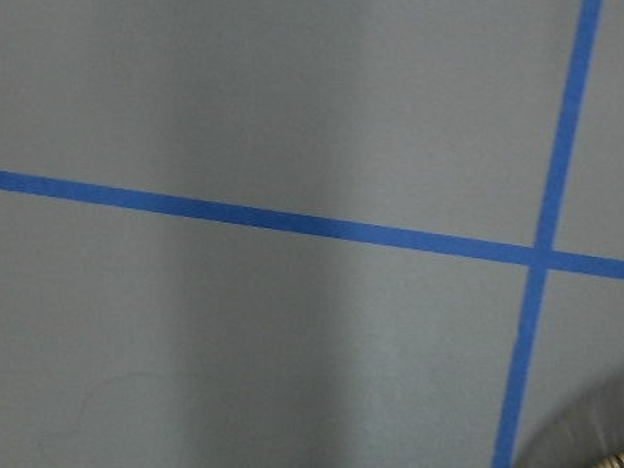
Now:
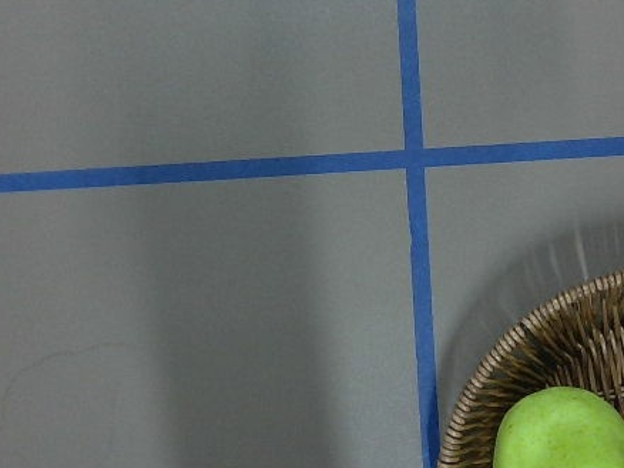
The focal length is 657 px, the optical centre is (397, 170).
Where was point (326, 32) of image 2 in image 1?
[479, 109]
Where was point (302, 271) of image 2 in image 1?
[402, 344]
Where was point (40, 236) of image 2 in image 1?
[144, 256]
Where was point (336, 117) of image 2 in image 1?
[470, 200]
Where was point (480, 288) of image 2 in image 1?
[574, 397]
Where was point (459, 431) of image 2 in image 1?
out of view
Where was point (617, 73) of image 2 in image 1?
out of view
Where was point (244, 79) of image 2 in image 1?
[383, 140]
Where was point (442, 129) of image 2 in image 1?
[576, 235]
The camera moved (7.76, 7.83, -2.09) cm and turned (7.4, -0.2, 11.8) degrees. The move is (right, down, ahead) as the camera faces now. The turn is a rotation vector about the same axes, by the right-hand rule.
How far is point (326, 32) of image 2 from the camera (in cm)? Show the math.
Match in image 1: (479, 109)
Lens distortion: small
With the camera's turn undone = (479, 109) rotated by (-7.4, 0.2, -11.8) degrees = (475, 178)
Disparity in x = 475 − 326 = 149 px
Pixels from centre = 475 − 397 = 78 px
Depth = (focal length × move right − pixels from centre × move ahead) / disparity = (657 × 7.76 − 78 × (-2.09)) / 149 = (5098.32 − (-163.02)) / 149 = 5261.34 / 149 = 35.3 cm
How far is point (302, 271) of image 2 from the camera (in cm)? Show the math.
Match in image 1: (402, 344)
Lens distortion: small
With the camera's turn undone = (402, 344) rotated by (-7.4, 0.2, -11.8) degrees = (451, 433)
Disparity in y = 433 − 271 = 162 px
Pixels from centre = 433 − 170 = 263 px
Depth = (focal length × move down − pixels from centre × move ahead) / disparity = (657 × 7.83 − 263 × (-2.09)) / 162 = (5144.31 − (-549.67)) / 162 = 5693.98 / 162 = 35.1 cm
